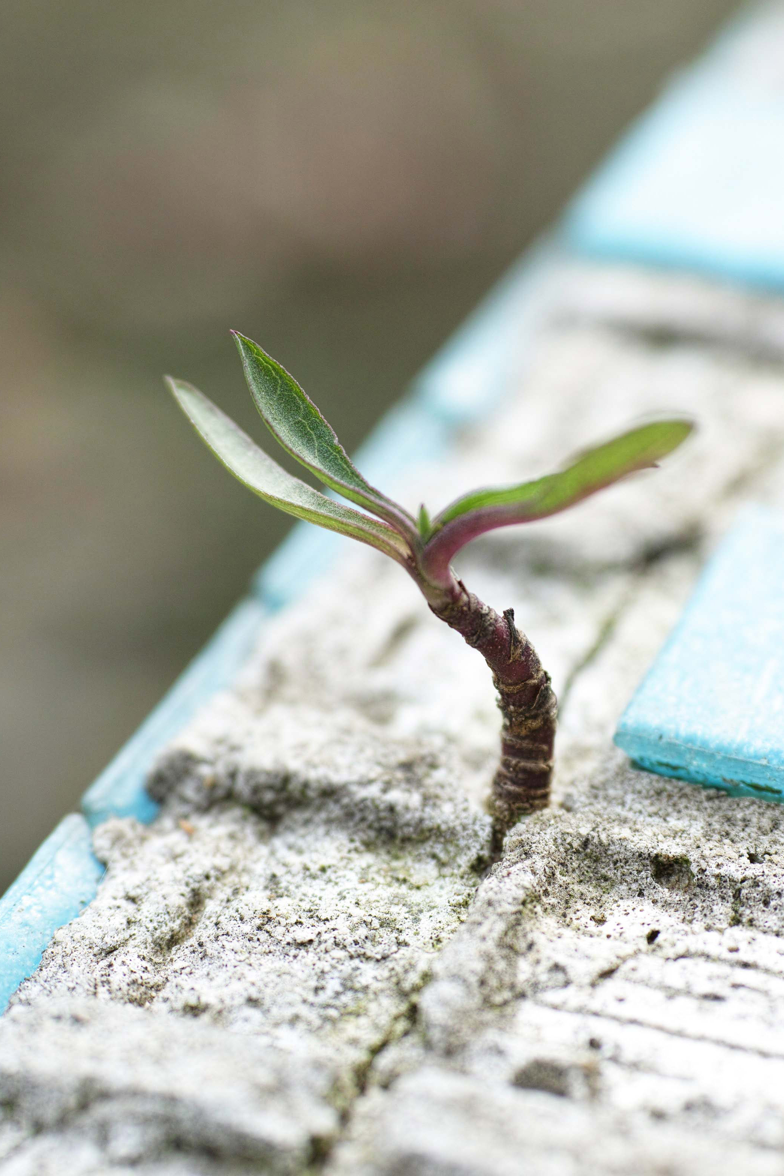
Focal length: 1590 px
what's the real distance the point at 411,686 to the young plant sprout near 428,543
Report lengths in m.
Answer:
0.047 m
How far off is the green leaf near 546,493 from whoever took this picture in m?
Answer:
0.120 m
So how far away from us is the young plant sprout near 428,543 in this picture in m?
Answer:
0.127 m
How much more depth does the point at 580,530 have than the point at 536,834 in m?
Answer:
0.051 m
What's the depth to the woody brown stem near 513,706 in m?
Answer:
0.141 m
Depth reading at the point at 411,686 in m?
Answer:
0.171 m
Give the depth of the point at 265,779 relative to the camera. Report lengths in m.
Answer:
0.154 m
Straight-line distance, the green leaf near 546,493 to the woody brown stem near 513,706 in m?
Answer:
0.027 m
